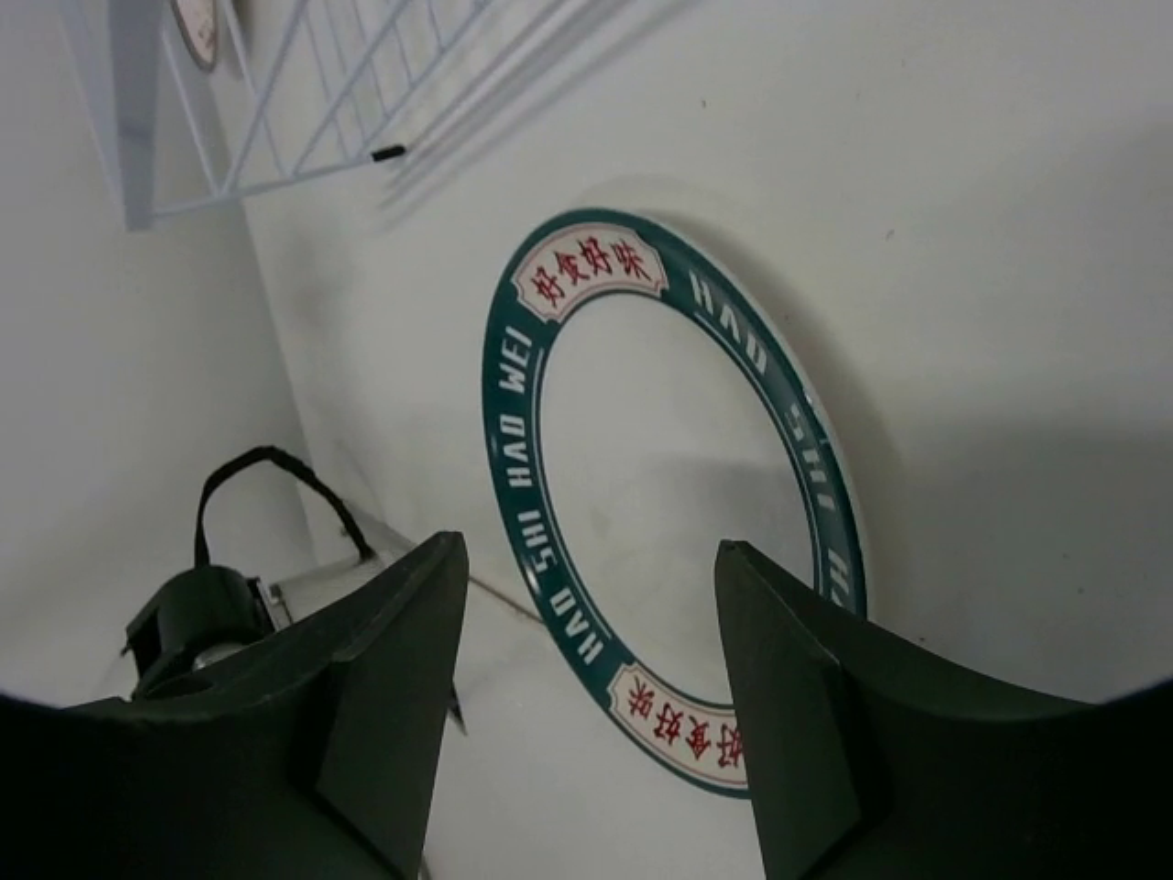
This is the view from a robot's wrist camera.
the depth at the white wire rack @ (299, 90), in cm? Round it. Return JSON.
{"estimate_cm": 44}
